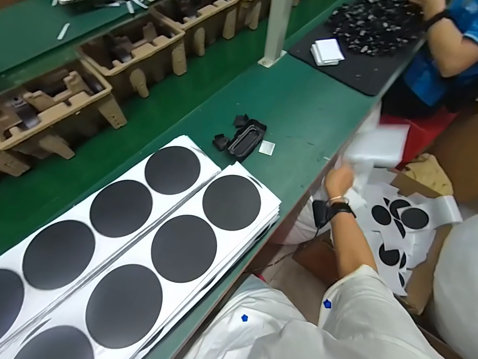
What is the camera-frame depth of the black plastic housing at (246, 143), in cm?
48.9
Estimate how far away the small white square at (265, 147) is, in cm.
49.0
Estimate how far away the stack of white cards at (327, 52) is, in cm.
62.7
